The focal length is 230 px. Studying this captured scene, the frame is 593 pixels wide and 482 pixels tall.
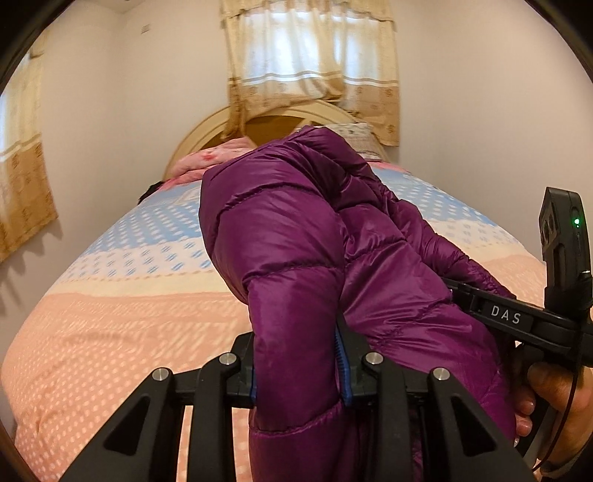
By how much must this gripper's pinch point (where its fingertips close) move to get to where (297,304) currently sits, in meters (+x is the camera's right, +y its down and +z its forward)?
(0.000, -0.015, -0.038)

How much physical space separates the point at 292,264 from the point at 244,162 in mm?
86

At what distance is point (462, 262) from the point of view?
16.0 cm

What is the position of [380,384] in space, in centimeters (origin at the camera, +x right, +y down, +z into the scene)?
(2.6, 4.1, 6.0)

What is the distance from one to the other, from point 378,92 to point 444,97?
0.673 m

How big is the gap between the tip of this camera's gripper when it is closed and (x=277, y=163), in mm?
96

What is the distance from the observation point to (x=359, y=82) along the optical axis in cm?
147.8

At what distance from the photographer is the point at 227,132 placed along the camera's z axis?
1.612 meters

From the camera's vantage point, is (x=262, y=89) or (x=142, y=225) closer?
(x=142, y=225)

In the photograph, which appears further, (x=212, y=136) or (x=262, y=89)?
(x=212, y=136)

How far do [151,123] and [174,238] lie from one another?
1.777 metres

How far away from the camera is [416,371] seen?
0.068 meters

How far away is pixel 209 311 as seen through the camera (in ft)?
1.167

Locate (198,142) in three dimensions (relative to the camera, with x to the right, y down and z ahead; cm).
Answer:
(-86.6, -96.8, 165.6)

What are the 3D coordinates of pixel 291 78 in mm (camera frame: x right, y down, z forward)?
(-56, -1382, 1393)

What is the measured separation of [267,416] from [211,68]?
2.181 metres

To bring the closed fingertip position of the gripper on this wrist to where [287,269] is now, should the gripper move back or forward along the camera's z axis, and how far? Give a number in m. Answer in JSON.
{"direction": "back", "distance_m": 0.030}

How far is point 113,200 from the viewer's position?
1585mm

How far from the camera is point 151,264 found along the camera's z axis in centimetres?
49.2

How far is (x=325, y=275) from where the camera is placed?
4.20 inches

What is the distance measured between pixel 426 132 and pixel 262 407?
91.98 inches

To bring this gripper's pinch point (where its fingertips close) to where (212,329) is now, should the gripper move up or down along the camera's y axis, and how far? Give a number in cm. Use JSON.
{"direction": "down", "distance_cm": 7.9}

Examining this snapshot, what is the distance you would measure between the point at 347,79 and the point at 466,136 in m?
1.107

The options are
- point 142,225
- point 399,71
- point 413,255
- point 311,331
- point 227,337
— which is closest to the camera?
point 311,331

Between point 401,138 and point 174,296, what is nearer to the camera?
point 174,296

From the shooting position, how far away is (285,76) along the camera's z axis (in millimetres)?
1380

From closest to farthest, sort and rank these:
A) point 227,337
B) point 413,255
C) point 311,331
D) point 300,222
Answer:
point 311,331 < point 300,222 < point 413,255 < point 227,337
